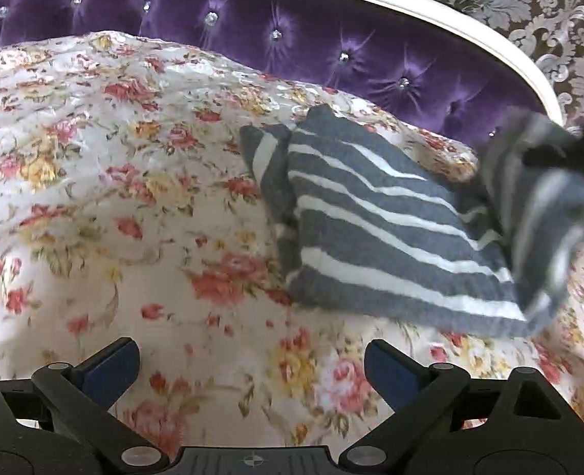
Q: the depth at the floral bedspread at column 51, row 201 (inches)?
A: 7.2 in
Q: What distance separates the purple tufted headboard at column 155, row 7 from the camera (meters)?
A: 0.419 m
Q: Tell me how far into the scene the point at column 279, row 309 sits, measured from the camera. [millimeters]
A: 183 mm
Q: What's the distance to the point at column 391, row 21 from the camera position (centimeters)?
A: 46.6 cm
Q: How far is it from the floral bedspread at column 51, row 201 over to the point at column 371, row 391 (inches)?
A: 7.8 in
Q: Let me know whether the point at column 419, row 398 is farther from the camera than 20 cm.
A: no
